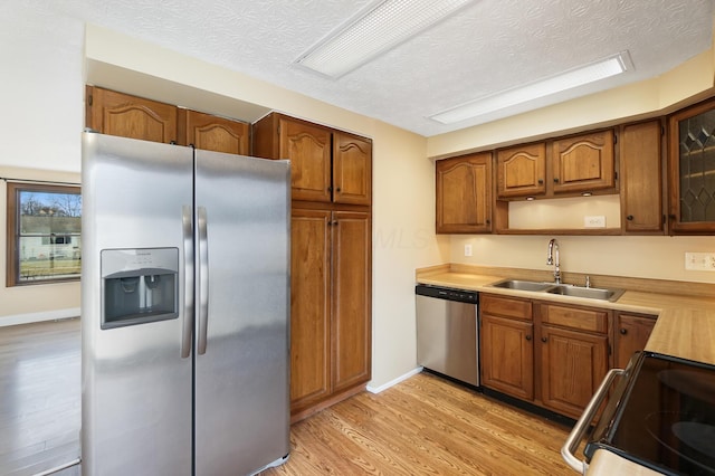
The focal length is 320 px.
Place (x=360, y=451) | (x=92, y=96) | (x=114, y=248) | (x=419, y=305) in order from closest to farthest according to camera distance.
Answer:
(x=114, y=248), (x=92, y=96), (x=360, y=451), (x=419, y=305)

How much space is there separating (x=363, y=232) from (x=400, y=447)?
1.60 m

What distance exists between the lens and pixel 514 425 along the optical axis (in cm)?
233

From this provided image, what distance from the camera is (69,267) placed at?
5.33 m

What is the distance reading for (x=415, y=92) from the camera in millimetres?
2291

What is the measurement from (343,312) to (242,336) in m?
1.02

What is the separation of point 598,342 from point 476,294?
0.88 m

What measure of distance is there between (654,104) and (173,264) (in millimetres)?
3038

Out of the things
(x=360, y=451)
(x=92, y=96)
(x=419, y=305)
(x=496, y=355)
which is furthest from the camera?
(x=419, y=305)

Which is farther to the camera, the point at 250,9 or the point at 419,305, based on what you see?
the point at 419,305

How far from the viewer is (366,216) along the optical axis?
2.80 m

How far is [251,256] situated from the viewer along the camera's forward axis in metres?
1.77

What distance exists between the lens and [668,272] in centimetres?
234

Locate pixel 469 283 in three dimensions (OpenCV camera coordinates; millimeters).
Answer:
(1042, 420, 2938)

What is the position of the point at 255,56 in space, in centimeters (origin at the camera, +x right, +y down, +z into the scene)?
(-60, -106, 185)

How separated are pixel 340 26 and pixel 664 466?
1915 millimetres

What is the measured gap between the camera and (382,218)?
2.94 meters

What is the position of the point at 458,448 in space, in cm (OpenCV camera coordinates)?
(67, 139, 208)

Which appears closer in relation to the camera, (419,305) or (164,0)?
(164,0)

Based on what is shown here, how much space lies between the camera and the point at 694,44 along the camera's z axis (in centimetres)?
170

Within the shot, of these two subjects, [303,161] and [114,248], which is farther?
[303,161]

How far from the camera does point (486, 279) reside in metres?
3.12

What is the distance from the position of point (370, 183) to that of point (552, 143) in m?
1.55
